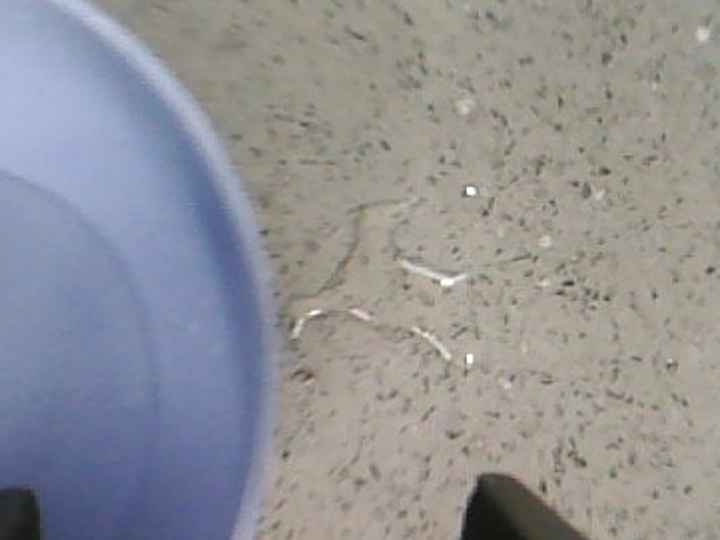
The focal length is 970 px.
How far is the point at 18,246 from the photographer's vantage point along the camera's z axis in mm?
220

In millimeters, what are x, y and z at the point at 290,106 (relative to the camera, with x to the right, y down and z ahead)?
(-17, -41, 242)

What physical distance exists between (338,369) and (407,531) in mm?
40

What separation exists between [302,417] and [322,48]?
9.2 centimetres

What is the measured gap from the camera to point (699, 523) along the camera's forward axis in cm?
23.3

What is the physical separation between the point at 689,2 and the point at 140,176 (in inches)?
5.84

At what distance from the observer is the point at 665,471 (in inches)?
9.25

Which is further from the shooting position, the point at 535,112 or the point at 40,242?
the point at 535,112

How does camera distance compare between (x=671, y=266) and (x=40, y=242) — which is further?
(x=671, y=266)

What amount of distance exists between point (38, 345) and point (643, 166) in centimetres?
15.2

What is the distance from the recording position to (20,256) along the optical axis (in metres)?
0.220

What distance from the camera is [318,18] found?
0.248 m

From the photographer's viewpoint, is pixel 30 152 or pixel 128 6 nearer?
pixel 30 152

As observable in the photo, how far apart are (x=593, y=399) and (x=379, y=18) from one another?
0.107 meters

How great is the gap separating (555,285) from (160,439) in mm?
102

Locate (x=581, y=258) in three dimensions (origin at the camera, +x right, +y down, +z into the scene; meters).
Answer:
(0.053, -0.003, 0.243)

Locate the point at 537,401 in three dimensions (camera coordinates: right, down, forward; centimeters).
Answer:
(4.1, 3.1, 23.5)

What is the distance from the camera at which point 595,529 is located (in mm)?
230

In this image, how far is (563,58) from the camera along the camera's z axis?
253 mm

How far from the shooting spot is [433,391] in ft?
0.764

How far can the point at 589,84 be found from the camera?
0.253 m
